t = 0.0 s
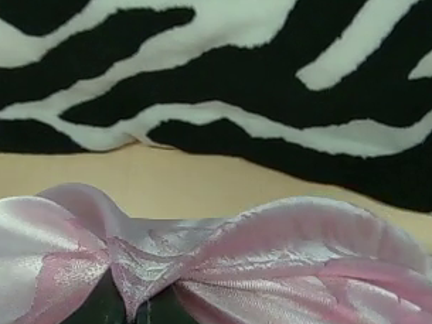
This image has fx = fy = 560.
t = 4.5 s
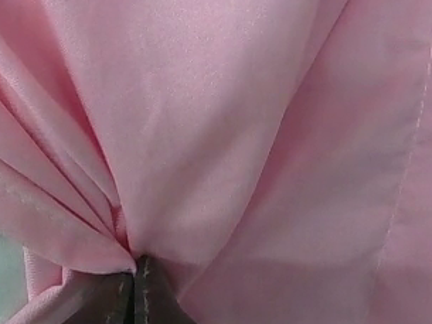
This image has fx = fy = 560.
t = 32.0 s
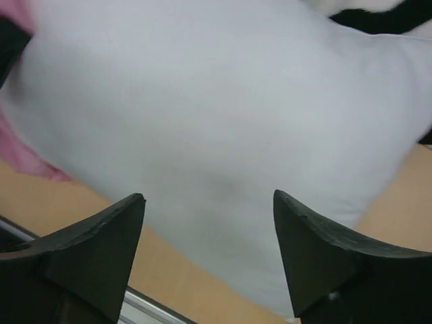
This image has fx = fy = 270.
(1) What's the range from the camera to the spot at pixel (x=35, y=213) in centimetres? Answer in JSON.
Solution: {"answer_cm": 45}
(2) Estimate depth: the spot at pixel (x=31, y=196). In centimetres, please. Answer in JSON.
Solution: {"answer_cm": 45}
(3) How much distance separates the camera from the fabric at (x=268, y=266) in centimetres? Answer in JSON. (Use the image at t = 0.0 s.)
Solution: {"answer_cm": 15}
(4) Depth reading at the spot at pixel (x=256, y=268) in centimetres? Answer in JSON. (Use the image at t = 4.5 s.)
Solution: {"answer_cm": 16}
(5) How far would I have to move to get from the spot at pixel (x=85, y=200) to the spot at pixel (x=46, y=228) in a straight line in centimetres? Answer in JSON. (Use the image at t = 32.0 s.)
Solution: {"answer_cm": 9}
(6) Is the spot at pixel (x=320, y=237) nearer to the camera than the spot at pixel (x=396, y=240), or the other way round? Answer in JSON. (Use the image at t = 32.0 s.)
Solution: {"answer": "spot at pixel (x=320, y=237)"}
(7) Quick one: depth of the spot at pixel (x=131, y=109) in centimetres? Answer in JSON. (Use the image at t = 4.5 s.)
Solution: {"answer_cm": 13}
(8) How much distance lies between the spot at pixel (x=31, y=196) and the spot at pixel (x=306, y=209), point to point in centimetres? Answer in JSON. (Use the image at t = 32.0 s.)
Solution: {"answer_cm": 49}
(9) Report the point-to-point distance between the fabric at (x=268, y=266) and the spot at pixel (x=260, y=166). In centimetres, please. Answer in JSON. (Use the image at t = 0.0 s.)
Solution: {"answer_cm": 30}
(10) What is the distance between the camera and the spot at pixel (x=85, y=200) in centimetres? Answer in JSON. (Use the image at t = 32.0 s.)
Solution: {"answer_cm": 43}
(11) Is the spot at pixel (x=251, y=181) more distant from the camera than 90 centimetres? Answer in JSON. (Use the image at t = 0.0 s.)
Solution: {"answer": false}
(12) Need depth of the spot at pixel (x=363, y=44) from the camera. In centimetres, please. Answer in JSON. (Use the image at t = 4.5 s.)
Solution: {"answer_cm": 15}
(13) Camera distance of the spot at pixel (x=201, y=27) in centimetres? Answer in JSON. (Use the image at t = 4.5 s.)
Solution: {"answer_cm": 13}
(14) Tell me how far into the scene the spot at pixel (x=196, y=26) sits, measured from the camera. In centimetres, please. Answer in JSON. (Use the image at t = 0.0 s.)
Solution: {"answer_cm": 37}
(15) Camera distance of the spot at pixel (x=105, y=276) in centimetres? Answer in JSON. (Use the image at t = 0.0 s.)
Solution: {"answer_cm": 13}
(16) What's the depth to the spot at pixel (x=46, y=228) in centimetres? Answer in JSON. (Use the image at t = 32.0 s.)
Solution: {"answer_cm": 44}
